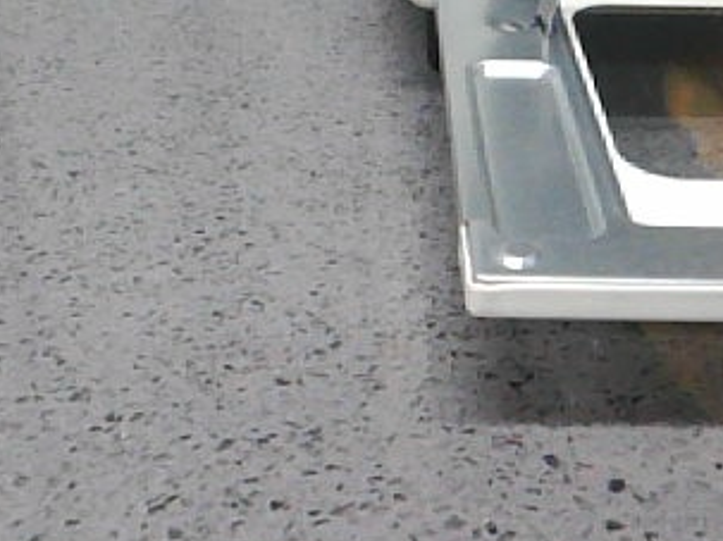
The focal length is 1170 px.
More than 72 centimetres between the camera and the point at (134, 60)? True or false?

false

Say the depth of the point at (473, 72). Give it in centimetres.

around 26.3 centimetres

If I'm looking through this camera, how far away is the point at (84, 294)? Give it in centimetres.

around 25.4 centimetres

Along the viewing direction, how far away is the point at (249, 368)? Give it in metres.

around 0.230 metres

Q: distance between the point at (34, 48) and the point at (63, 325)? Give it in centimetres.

around 15.9 centimetres

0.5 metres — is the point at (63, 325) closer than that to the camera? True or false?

true

